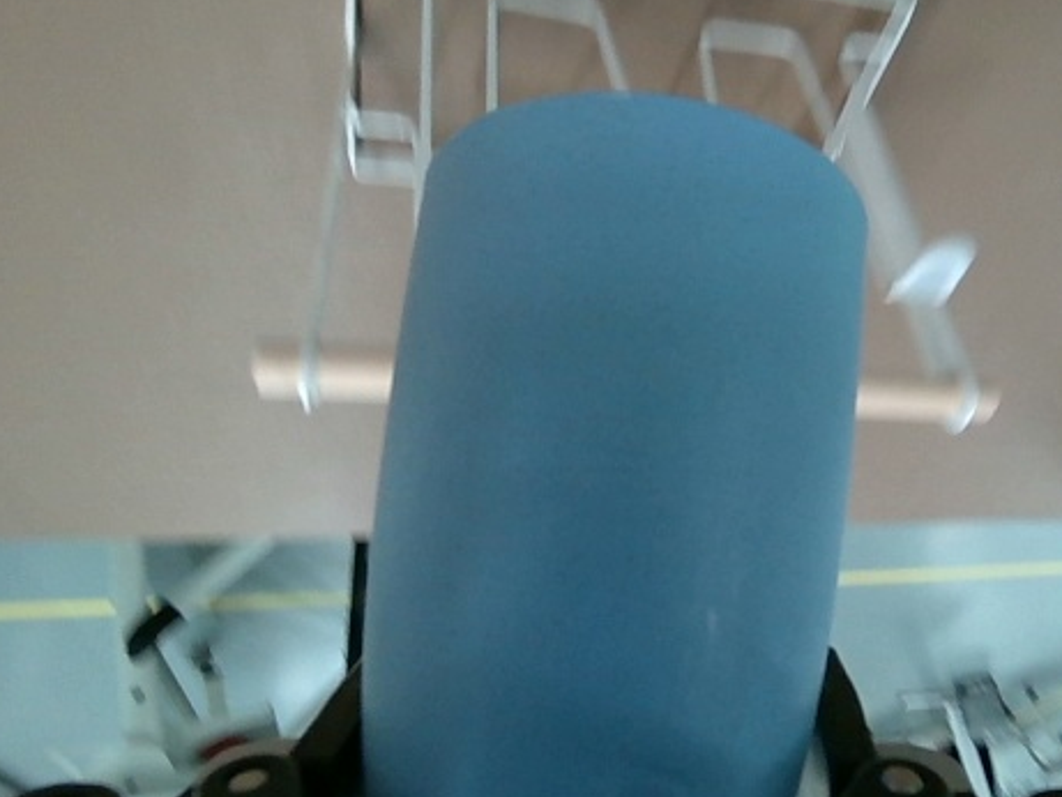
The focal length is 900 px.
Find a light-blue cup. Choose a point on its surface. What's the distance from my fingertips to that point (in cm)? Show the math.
Where the fingertips would meet: at (603, 679), depth ≈ 16.4 cm
Light-blue cup: at (618, 471), depth ≈ 10.3 cm
Ahead = object depth - fingertip depth = 10.3 - 16.4 = -6.1 cm
Right of the fingertips ≈ 0.6 cm
Down from the fingertips ≈ -4.7 cm
Distance = √(ahead² + right² + down²) = √((-6.1)² + 0.6² + (-4.7)²) = 7.7 cm
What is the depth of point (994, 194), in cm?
49.7
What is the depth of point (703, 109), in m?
0.109
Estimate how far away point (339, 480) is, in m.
0.648
